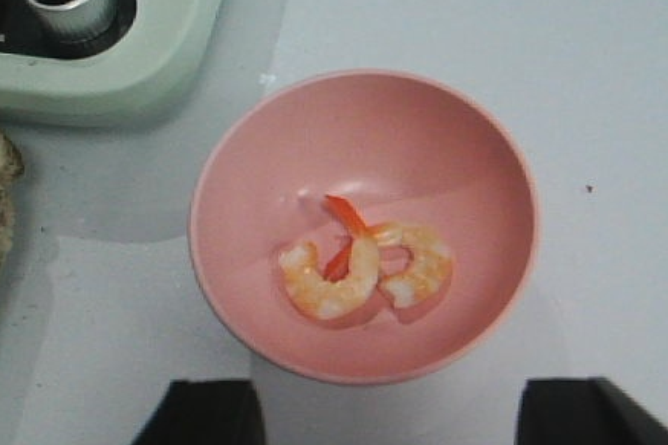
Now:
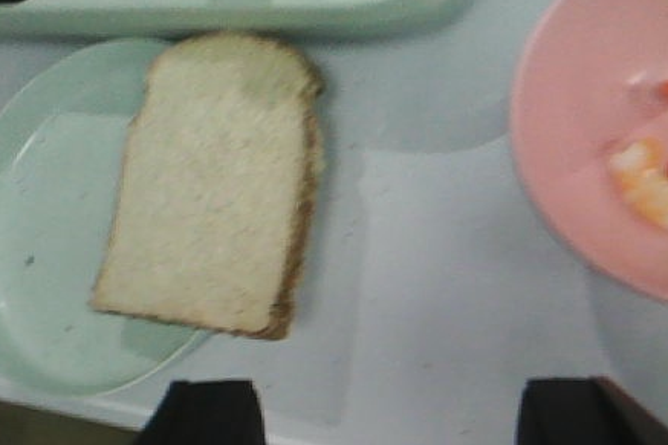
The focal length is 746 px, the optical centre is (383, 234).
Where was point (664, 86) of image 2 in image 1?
[326, 201]
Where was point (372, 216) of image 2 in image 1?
[56, 296]
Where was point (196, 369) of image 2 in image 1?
out of view
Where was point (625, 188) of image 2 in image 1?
[287, 283]
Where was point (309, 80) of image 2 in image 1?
[8, 161]
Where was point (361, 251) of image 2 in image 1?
[39, 330]
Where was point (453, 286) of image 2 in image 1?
[129, 367]
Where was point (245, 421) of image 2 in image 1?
on the gripper
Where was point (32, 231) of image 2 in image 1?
out of view
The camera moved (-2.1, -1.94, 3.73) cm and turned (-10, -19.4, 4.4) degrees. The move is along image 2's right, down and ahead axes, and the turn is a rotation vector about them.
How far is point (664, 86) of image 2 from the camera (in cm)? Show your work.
In image 1: (326, 201)
Lens distortion: small
Corrected for the turn = (326, 201) rotated by (10, 19.4, -4.4) degrees = (578, 58)
Disparity in x = 578 − 664 = -86 px
Pixels from centre = 578 − 383 = 195 px
Depth = (focal length × move right − pixels from centre × move ahead) / disparity = (746 × (-2.1) − 195 × 3.73) / (-86) = (-1566.6 − 727.35) / (-86) = -2293.95 / (-86) = 26.7 cm
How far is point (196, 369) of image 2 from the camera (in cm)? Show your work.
In image 1: out of view, so can't triangulate
Depth by eye ≈ 34.1 cm
